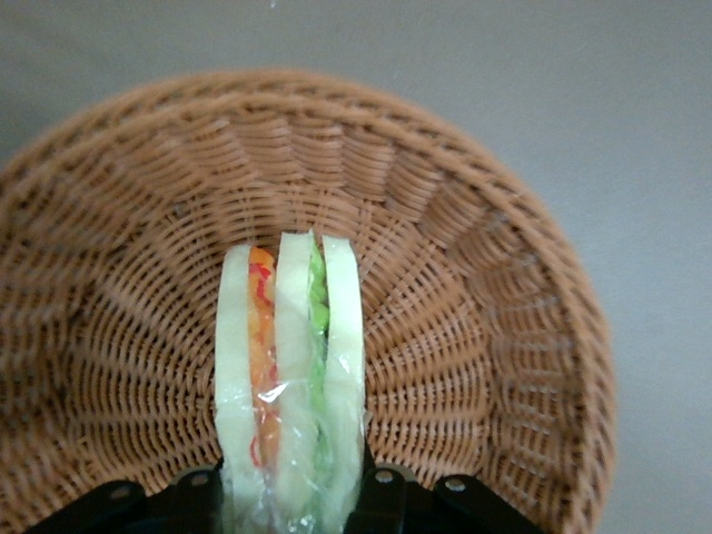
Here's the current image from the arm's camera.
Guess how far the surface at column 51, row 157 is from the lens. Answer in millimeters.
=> Approx. 157 millimeters
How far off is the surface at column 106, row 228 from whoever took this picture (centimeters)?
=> Approx. 18.9 centimeters
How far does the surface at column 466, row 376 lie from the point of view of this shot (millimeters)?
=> Approx. 216 millimeters
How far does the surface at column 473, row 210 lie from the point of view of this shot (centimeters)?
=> Approx. 18.9 centimeters
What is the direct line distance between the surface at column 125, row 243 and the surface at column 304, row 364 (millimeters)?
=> Approx. 115 millimeters
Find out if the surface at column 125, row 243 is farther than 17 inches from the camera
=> No
